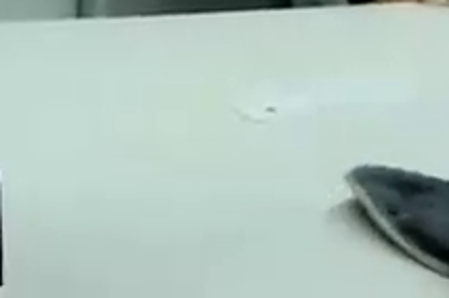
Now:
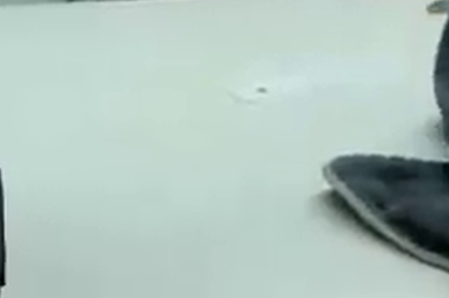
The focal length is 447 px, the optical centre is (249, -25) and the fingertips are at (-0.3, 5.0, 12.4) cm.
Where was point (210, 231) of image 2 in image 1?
[224, 243]
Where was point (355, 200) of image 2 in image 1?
[372, 208]
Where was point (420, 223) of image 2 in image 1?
[431, 233]
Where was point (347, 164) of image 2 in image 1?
[367, 173]
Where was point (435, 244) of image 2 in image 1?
[445, 254]
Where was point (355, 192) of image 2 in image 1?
[373, 199]
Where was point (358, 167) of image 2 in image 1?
[376, 177]
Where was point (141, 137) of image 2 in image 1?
[152, 153]
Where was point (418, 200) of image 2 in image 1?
[431, 212]
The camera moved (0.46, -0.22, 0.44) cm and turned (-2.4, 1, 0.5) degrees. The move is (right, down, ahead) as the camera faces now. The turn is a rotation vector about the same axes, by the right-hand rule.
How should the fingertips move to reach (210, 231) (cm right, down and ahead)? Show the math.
In image 1: (224, 243)
Lens distortion: too large to triangulate
Depth by eye ≈ 23.0 cm
Right of the camera ≈ -2.2 cm
Down from the camera ≈ 15.0 cm
Offset = (right, down, depth) − fingertips = (-2.2, 15.0, 23.0) − (-0.3, 5.0, 12.4) = (-1.9, 10.0, 10.6) cm
Would closing now pinch that exact spot? no
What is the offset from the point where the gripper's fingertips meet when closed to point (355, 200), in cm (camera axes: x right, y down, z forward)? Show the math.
In image 1: (372, 208)
Lens distortion: too large to triangulate
Depth by eye ≈ 23.8 cm
Right of the camera ≈ 6.4 cm
Down from the camera ≈ 13.5 cm
Offset = (right, down, depth) − fingertips = (6.4, 13.5, 23.8) − (-0.3, 5.0, 12.4) = (6.7, 8.5, 11.4) cm
Would closing now pinch that exact spot? no
